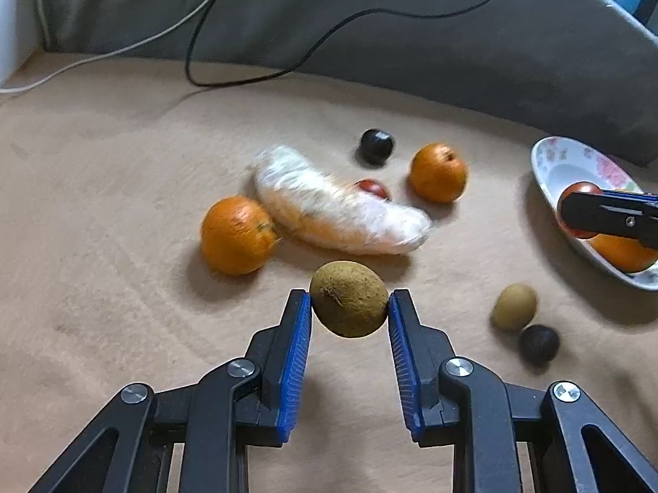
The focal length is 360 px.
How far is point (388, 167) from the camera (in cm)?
25.5
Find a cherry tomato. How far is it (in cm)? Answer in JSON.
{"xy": [588, 187], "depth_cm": 16.0}
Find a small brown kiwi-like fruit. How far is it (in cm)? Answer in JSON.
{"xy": [349, 295], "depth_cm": 11.6}
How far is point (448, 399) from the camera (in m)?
0.071
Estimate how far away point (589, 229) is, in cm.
14.6
